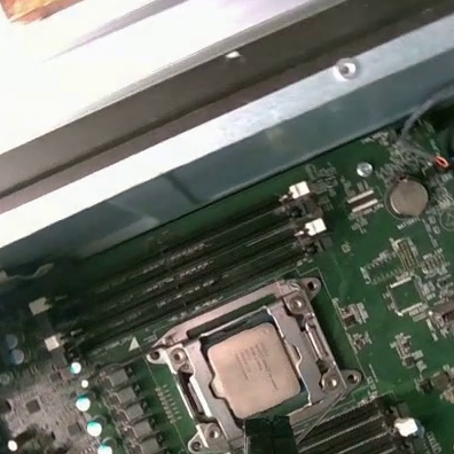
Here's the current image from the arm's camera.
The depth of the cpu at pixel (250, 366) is 9.5 inches.
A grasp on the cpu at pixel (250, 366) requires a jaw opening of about 1.7 inches.
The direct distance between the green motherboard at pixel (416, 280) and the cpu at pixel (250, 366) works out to 4.0 inches.
